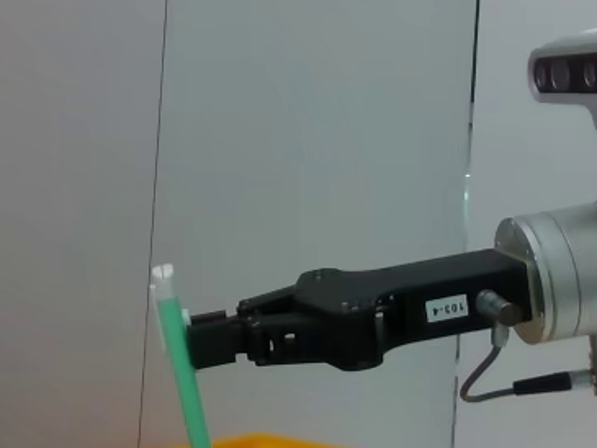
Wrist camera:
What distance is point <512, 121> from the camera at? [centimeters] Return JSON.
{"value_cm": 92.9}

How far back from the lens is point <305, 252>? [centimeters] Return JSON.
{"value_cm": 74.0}

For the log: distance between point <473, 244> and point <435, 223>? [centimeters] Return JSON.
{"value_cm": 5.8}

